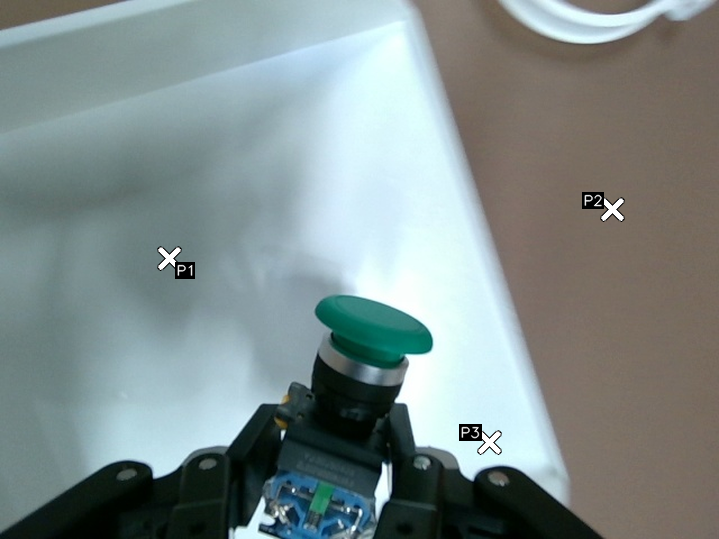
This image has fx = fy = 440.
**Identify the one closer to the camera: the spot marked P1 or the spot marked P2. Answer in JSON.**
{"value": "spot marked P1"}

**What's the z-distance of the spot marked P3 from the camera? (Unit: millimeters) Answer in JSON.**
{"value_mm": 286}

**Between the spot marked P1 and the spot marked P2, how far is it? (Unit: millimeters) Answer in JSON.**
{"value_mm": 297}

